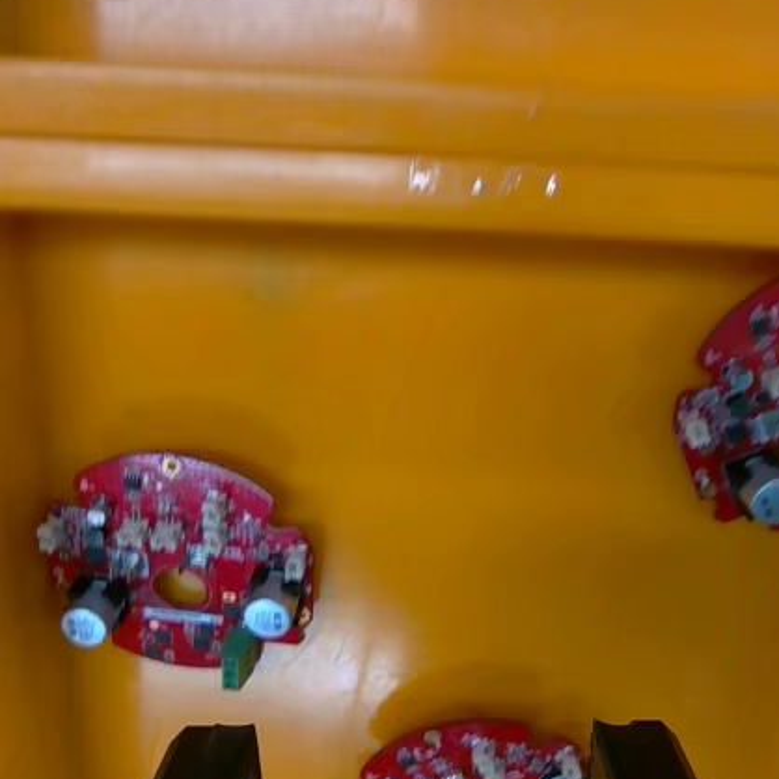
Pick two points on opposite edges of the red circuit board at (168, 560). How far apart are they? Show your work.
Real span ≈ 9.1 cm
Edges: (49, 560), (312, 560)
Span in the image = 312 − 49 = 263 px
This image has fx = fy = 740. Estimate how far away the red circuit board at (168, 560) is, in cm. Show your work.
Distance from the camera = focal length × real span ÷ span in the image = 740 × 9.1 ÷ 263 = 25.6 cm
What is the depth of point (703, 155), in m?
0.152
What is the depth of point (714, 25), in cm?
20.1
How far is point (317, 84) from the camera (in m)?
0.150
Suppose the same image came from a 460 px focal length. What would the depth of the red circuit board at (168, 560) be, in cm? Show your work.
Distance from the camera = focal length × real span ÷ span in the image = 460 × 9.1 ÷ 263 = 15.9 cm
